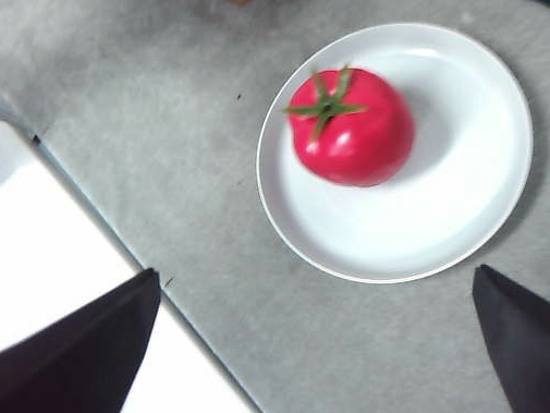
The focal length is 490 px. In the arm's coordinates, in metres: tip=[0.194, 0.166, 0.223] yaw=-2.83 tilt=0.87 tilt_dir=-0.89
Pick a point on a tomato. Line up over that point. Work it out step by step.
Tomato: pixel (353, 126)
Where the gripper would land: (448, 345)
Error right in the image ≈ -0.032 m
Error up in the image ≈ 0.117 m
Image right, in the arm's axes = (cos(yaw), sin(yaw)) = (cos(-2.83), sin(-2.83)) = (-0.952, -0.307)
Image up, in the arm's axes = (-sin(yaw), cos(yaw)) = (0.307, -0.952)
Move = error right · image right + error up · image up = -0.032 · (-0.952, -0.307) + 0.117 · (0.307, -0.952) = (0.066, -0.102) m
New position = tip + move = (0.194, 0.166) + (0.066, -0.102) = (0.260, 0.064) m
Length of the move = √(0.066² + (-0.102)²) = 0.121 m
Lined up before moving (within 0.02 m)? 0.121 ≥ 0.02, so no
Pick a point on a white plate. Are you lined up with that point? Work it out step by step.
White plate: pixel (401, 230)
Where the gripper would land: (448, 345)
Error right in the image ≈ -0.021 m
Error up in the image ≈ 0.071 m
Image right, in the arm's axes = (cos(yaw), sin(yaw)) = (cos(-2.83), sin(-2.83)) = (-0.952, -0.307)
Image up, in the arm's axes = (-sin(yaw), cos(yaw)) = (0.307, -0.952)
Move = error right · image right + error up · image up = -0.021 · (-0.952, -0.307) + 0.071 · (0.307, -0.952) = (0.042, -0.061) m
New position = tip + move = (0.194, 0.166) + (0.042, -0.061) = (0.236, 0.105) m
Length of the move = √(0.042² + (-0.061)²) = 0.074 m
Lined up (within 0.02 m)? 0.074 ≥ 0.02, so no
